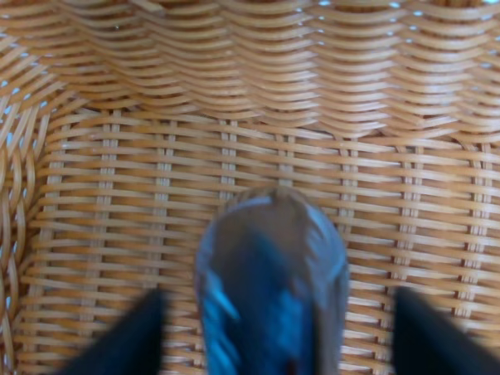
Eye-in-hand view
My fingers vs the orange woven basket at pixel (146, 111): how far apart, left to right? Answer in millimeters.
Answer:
left: 46 mm
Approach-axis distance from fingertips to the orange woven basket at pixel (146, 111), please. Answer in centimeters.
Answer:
9.3 cm
